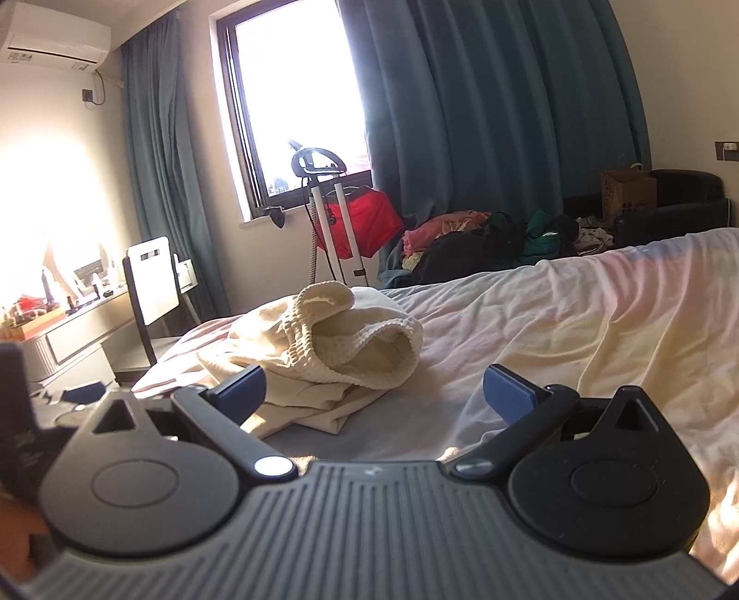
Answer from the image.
Operator: Check which of the spot at 85,226 and the spot at 273,62 is farther from the camera.
Robot: spot at 273,62
Operator: How far back is the spot at 276,141 relative to the spot at 541,172, as seen by the camera? I need it in m.
Robot: 0.34
Operator: Give me the direct distance from the spot at 276,141 to the spot at 485,45. I need it in m.
Robot: 1.35
Operator: The spot at 541,172 is how far from the spot at 273,62? I need it in m.
Robot: 1.73
